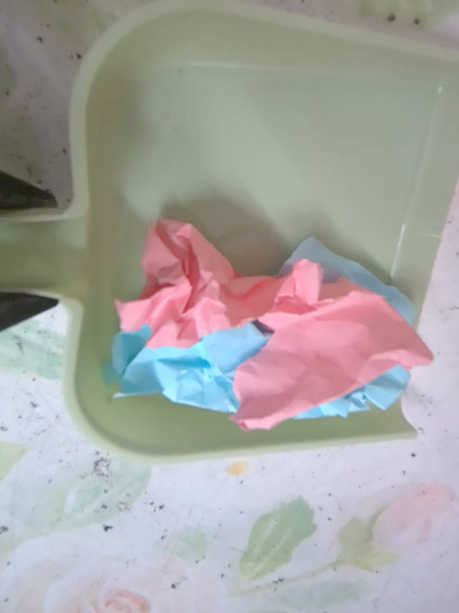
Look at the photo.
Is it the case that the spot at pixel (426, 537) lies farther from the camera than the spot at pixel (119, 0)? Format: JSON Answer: {"answer": true}
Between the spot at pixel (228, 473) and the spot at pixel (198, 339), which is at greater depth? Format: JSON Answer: {"answer": "spot at pixel (228, 473)"}
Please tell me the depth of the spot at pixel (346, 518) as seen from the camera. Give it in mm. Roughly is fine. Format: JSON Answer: {"answer_mm": 183}
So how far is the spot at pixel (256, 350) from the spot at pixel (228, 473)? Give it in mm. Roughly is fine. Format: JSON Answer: {"answer_mm": 79}
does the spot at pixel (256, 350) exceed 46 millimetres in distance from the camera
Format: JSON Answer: {"answer": true}
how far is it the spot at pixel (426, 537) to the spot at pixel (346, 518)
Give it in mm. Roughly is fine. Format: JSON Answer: {"answer_mm": 43}
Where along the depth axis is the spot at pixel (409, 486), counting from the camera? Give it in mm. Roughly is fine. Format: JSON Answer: {"answer_mm": 178}
